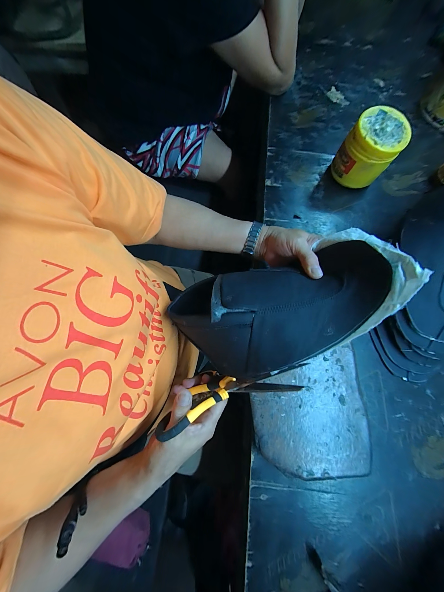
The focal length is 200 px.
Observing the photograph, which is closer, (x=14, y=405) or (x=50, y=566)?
(x=14, y=405)

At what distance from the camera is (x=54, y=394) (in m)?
0.164

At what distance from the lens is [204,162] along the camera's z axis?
614 millimetres

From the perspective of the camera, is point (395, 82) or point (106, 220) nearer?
point (106, 220)

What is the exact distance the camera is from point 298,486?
29.8 cm

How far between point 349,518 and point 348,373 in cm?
20.1

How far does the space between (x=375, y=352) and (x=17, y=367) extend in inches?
17.70

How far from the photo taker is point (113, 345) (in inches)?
7.98

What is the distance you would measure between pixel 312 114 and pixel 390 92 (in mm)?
202

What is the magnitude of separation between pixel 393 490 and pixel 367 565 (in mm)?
101

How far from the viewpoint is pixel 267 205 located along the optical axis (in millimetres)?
412

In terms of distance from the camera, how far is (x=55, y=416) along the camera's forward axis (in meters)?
0.163

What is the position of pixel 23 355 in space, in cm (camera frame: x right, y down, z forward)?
(-13.7, 4.1, 14.0)

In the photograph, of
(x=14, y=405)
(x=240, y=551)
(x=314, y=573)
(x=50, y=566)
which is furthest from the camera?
(x=240, y=551)

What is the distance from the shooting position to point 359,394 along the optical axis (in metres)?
0.311

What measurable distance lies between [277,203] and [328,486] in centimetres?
48.3

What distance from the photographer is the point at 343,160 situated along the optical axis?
1.264ft

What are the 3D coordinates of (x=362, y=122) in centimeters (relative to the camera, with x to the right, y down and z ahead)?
(23.4, -28.9, 33.8)

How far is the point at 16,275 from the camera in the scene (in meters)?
0.138

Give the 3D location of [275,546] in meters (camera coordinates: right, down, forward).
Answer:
(0.073, 0.345, 0.279)

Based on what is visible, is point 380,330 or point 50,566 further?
point 380,330

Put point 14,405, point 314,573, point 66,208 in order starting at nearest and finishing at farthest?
point 14,405, point 66,208, point 314,573

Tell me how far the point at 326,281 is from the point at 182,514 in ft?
3.078
